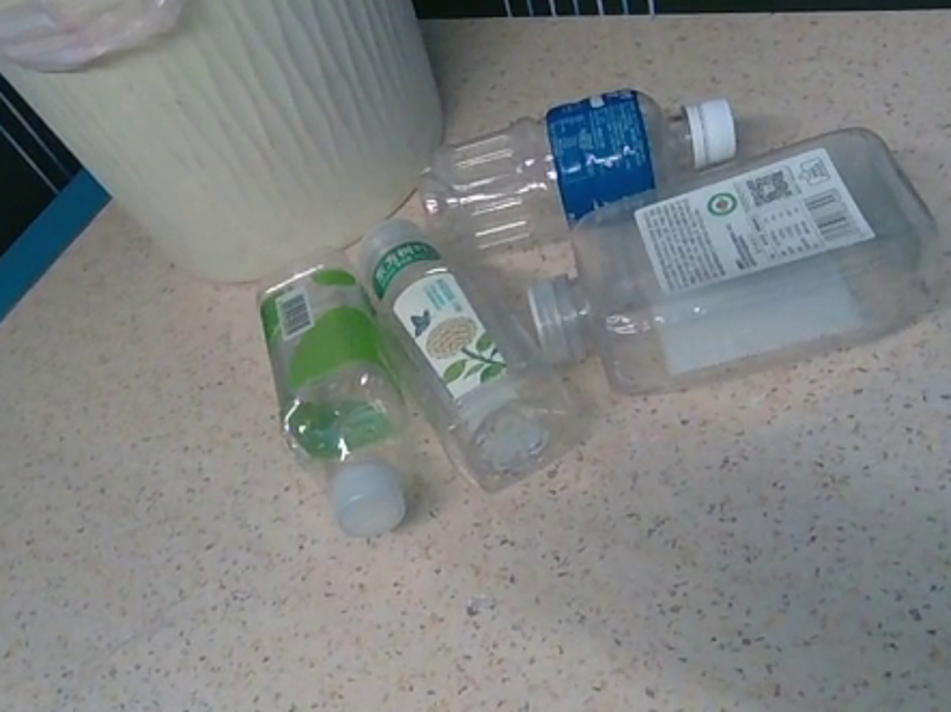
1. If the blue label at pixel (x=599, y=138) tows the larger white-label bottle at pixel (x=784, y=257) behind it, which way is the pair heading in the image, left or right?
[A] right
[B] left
B
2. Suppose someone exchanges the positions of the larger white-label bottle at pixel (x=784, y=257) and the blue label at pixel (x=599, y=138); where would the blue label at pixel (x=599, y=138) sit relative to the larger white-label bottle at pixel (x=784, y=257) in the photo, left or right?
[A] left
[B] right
B
